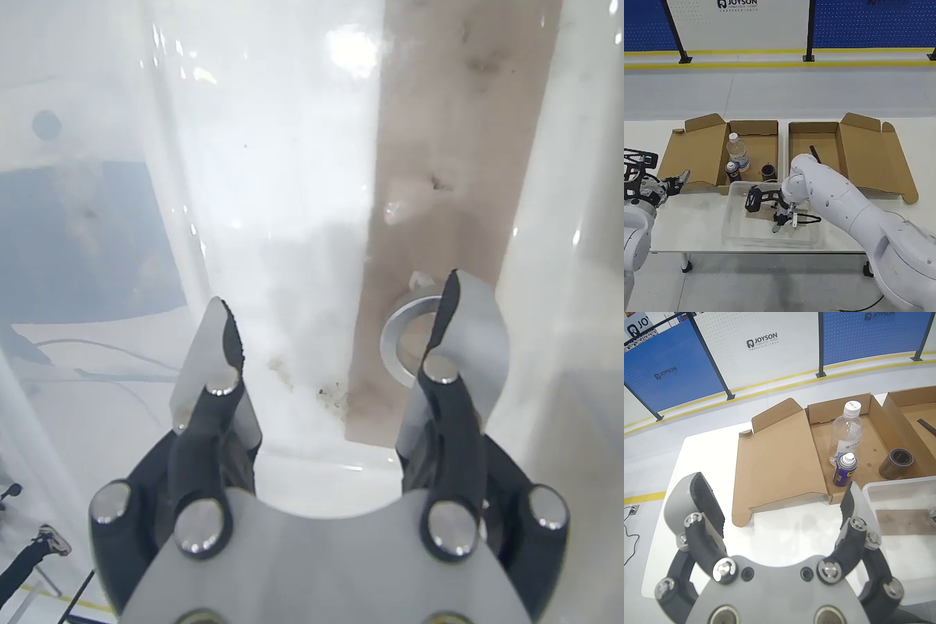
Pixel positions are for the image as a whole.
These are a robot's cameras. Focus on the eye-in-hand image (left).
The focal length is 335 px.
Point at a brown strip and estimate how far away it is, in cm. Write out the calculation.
Location: (459, 157)
Edges: (372, 205), (514, 219)
Apparent size = √((514 - 372)² + (219 - 205)²) = 143 px
Real size ≈ 5.7 cm
Distance = focal length × real size / apparent size = 335 × 5.7 / 143 = 13.4 cm
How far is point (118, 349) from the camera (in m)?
0.203
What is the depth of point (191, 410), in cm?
8.2
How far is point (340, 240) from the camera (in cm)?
14.9
